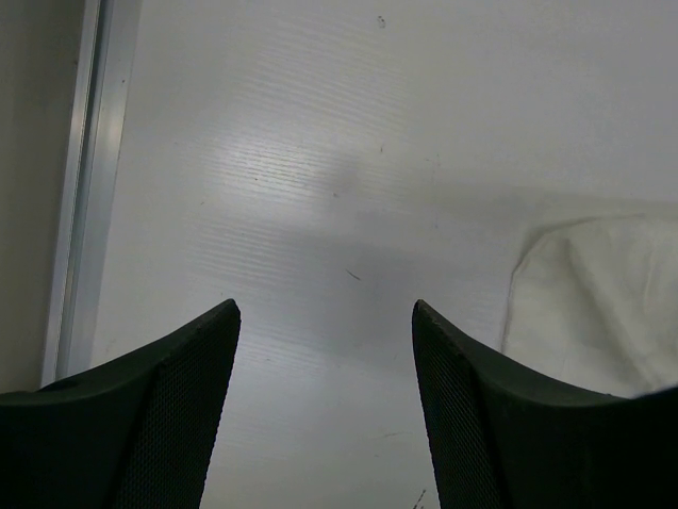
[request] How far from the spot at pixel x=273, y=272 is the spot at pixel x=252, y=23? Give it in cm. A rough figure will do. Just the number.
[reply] 16
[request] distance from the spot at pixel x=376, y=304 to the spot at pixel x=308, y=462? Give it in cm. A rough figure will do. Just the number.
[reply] 14
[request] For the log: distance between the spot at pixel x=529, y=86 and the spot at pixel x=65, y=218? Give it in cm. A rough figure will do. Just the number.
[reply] 34
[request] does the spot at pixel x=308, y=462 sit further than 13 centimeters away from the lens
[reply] yep
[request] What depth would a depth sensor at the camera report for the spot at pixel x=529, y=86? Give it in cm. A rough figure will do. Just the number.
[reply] 28
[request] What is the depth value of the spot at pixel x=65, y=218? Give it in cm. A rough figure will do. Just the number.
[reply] 30
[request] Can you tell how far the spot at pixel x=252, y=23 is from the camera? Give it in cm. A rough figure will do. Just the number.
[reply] 27
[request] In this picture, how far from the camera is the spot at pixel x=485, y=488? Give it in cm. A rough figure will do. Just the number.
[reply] 7
